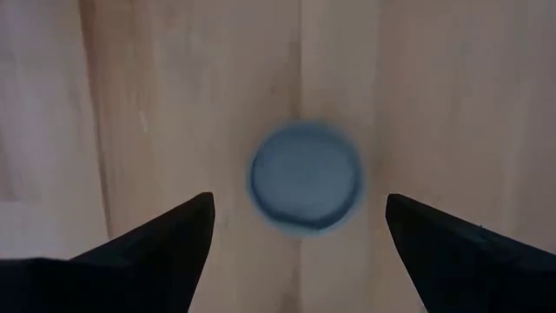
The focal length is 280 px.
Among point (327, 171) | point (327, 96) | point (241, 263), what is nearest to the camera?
point (327, 171)

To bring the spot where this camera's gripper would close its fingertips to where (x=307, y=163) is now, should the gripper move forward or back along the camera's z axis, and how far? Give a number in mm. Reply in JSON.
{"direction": "forward", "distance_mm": 52}

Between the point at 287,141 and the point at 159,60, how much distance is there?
10.0 cm

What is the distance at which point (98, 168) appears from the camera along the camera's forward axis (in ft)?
0.633

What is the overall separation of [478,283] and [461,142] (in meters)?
0.146

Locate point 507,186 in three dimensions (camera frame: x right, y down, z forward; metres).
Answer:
(0.155, 0.018, 0.189)

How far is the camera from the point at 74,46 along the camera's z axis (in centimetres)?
18.0

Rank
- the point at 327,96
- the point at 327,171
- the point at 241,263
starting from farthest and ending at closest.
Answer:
the point at 241,263
the point at 327,96
the point at 327,171

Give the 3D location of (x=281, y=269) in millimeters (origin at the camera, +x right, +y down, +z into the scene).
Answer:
(1, 79, 203)

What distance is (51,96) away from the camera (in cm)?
18.5

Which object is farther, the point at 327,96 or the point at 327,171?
the point at 327,96

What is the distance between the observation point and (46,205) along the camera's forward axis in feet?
0.650

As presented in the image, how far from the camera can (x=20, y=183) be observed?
0.642ft

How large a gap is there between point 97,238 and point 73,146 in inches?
2.67

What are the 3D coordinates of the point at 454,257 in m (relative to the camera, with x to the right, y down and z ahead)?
(0.045, 0.025, 0.072)

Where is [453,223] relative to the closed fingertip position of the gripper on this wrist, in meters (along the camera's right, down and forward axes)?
(0.039, -0.001, -0.030)

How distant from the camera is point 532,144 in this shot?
0.604 ft

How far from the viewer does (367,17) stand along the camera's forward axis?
17.3 centimetres

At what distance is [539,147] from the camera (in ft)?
0.605

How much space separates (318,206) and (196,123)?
96mm

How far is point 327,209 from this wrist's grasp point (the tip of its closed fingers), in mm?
57

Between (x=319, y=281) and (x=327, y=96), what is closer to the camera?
(x=327, y=96)

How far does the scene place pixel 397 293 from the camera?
0.670 ft

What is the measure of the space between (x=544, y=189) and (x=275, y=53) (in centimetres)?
20.2

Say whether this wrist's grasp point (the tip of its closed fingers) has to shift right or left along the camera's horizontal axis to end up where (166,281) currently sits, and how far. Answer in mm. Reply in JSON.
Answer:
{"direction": "left", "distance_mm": 38}

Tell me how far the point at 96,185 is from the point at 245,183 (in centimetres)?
10.5
